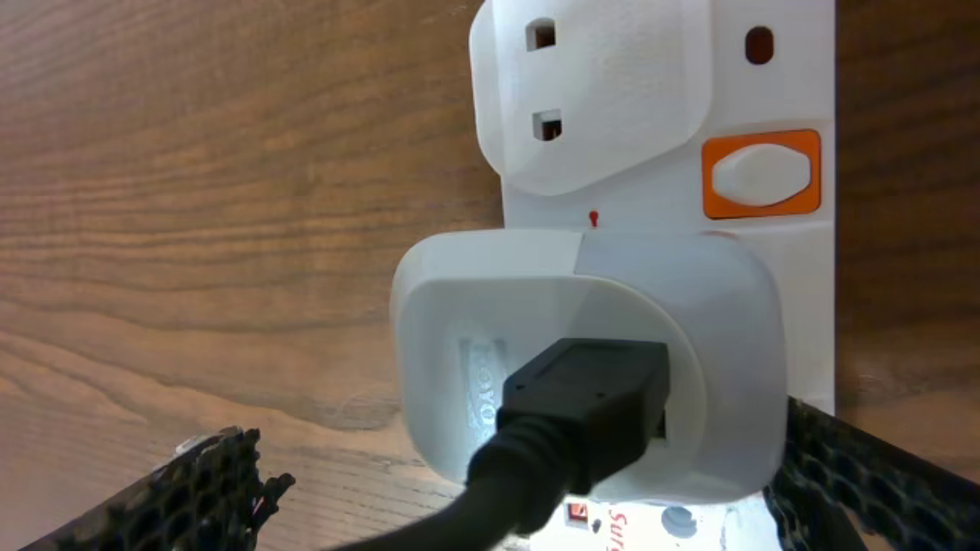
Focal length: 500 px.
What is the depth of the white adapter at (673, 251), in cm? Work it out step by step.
True span: about 7.9 cm
Opposite edges: (411, 251), (833, 251)
Span in pixels = 833 - 411 = 422 px
Distance from the camera = focal length * true span / span in pixels = 500 * 7.9 / 422 = 9.4 cm
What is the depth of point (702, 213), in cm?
9.5
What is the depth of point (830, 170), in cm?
9.1
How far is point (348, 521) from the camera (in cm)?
18.6
